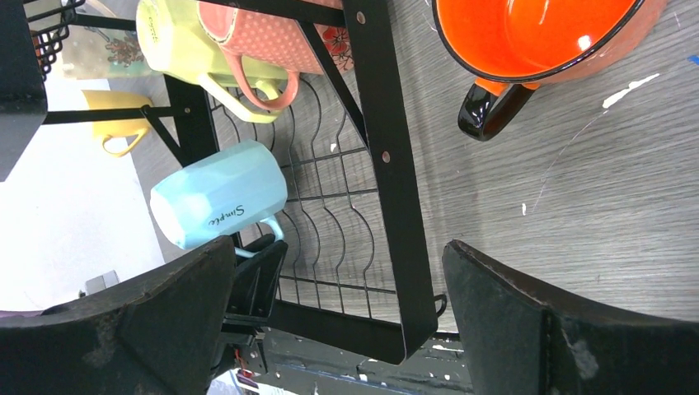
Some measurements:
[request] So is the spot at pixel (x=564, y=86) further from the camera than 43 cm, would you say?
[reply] no
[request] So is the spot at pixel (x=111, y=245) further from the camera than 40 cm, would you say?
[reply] yes
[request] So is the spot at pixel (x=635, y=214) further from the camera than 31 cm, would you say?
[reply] no
